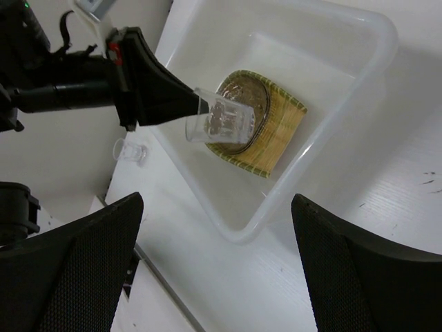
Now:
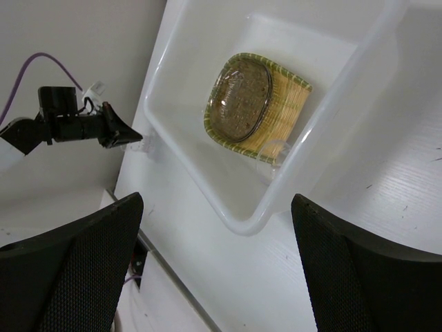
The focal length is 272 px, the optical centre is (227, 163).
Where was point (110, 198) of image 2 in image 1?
[101, 205]
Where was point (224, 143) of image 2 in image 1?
[221, 154]
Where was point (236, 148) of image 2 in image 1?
[232, 160]
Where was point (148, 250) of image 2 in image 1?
[139, 258]
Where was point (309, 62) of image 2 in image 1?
[306, 83]
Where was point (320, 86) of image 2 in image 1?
[315, 109]
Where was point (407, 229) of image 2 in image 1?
hidden
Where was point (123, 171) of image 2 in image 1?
[115, 178]
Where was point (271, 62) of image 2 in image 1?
[270, 82]
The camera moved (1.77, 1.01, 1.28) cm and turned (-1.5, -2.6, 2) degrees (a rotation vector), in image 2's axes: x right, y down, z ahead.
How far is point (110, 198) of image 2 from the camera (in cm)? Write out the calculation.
In image 1: (101, 205)
Lens distortion: small
Without the rotation = (101, 205) rotated by (1.5, 2.6, -2) degrees = (118, 201)
Disparity in x = 118 - 110 = 8 px, too small to triangulate
Depth ~ 92.2 cm
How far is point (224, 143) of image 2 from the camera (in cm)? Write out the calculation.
In image 1: (221, 154)
Lens distortion: small
Without the rotation = (221, 154) rotated by (1.5, 2.6, -2) degrees = (233, 147)
Disparity in x = 233 - 224 = 9 px, too small to triangulate
Depth ~ 49.3 cm
